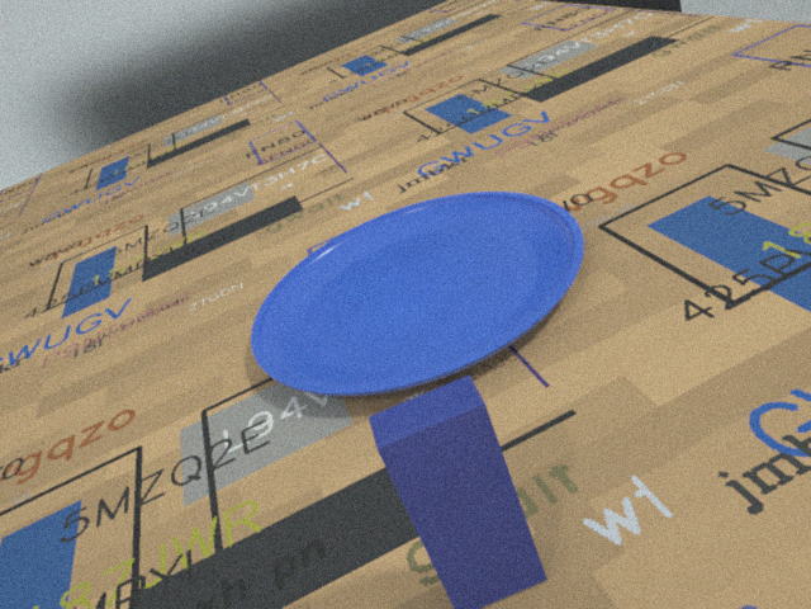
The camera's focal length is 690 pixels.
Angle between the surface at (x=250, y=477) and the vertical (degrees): 90
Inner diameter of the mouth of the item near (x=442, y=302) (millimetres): 143
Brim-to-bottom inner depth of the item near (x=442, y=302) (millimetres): 8
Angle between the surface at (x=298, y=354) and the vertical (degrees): 77
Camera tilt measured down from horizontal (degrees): 30
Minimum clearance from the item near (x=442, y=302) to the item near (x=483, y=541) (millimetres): 71
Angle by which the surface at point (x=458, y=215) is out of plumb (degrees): 73
